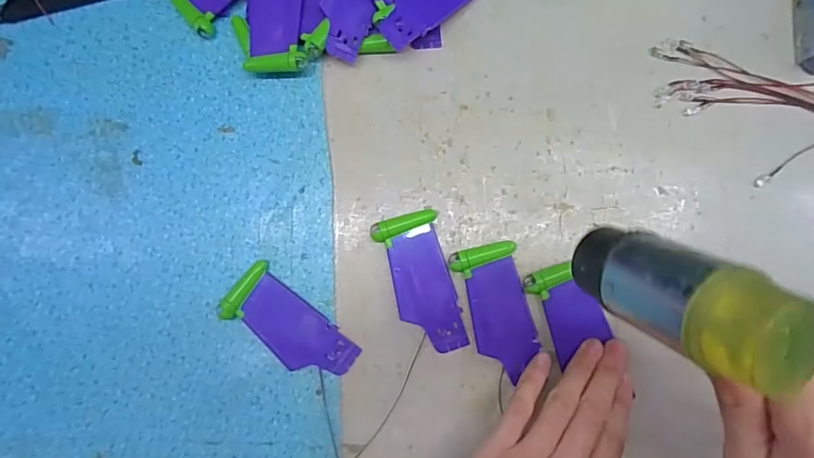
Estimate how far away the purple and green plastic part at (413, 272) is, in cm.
31.6
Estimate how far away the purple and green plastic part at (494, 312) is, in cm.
31.2
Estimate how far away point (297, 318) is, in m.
0.311
